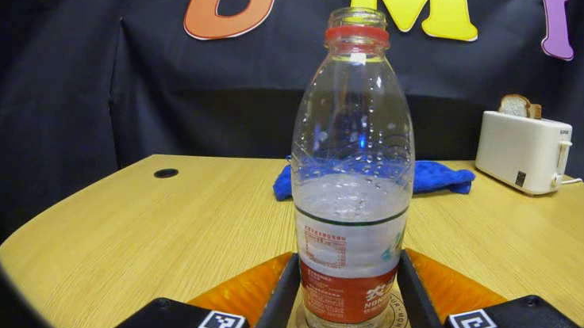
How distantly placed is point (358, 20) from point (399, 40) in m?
0.461

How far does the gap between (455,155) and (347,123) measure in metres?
0.545

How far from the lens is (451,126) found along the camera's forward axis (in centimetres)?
47.4

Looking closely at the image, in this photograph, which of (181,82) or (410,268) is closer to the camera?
(410,268)

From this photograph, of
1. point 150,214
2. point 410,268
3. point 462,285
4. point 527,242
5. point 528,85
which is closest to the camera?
point 462,285

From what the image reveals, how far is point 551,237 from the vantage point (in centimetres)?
17.4

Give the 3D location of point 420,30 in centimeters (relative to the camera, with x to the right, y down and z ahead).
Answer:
(25.9, -33.2, 42.3)

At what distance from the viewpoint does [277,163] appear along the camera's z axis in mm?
552

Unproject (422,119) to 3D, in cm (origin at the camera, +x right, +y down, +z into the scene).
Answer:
(27.4, -10.9, 47.8)

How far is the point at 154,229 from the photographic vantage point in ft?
0.914

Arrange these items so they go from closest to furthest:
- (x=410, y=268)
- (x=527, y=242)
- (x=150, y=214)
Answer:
(x=410, y=268), (x=527, y=242), (x=150, y=214)

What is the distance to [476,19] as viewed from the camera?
1.252ft

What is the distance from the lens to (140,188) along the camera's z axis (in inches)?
15.92

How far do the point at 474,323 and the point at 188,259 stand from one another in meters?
0.247

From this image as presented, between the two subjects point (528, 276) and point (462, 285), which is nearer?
point (462, 285)

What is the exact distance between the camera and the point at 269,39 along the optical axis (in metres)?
0.507

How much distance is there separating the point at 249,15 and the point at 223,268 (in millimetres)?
584

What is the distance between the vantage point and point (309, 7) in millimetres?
471

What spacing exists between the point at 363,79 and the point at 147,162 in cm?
61.7

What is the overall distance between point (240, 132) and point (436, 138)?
0.449 metres

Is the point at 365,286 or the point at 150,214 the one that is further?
the point at 150,214

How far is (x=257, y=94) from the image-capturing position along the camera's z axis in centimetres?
54.4

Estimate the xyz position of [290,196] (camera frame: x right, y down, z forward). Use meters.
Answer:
(-0.003, 0.056, 0.380)
